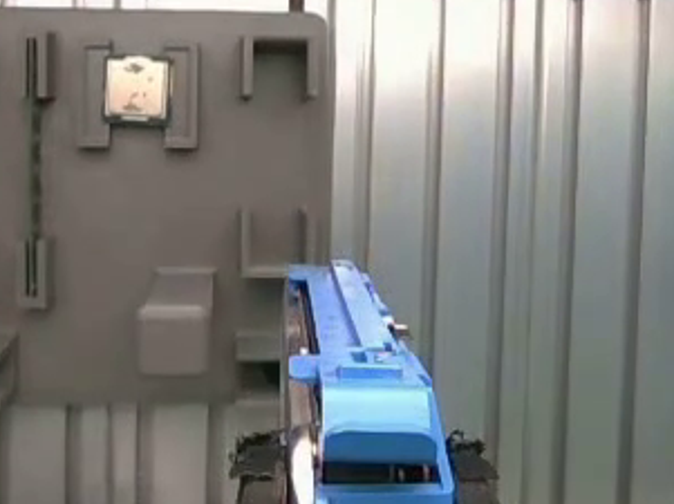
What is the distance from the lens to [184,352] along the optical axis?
1.167 ft

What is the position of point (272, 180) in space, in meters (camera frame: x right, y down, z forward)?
(-0.036, -0.040, 0.487)

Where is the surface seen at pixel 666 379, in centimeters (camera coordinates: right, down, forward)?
(19.2, 7.3, 53.9)

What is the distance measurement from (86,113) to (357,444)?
1.202 ft

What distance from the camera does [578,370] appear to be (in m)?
0.532

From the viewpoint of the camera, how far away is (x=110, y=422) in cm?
50.5

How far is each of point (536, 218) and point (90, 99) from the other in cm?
25.9

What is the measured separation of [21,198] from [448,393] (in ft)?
0.867

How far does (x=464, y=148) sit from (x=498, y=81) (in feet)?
0.141

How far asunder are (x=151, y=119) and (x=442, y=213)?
0.564ft

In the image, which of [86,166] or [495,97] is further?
[495,97]

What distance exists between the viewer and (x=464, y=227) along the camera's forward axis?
512 millimetres

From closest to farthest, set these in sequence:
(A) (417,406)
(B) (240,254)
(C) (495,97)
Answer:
(A) (417,406) → (B) (240,254) → (C) (495,97)

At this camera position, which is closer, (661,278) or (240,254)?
(240,254)

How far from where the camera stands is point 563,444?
538 millimetres

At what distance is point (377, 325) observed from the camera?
0.630ft

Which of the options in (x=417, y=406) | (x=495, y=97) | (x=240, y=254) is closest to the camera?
(x=417, y=406)

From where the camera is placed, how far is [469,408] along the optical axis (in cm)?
52.8

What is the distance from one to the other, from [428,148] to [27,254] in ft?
0.744

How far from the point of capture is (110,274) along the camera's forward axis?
0.485 metres

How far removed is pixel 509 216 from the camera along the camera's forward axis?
1.688 feet

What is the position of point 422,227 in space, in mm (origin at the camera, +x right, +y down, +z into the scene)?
(48, -15, 510)
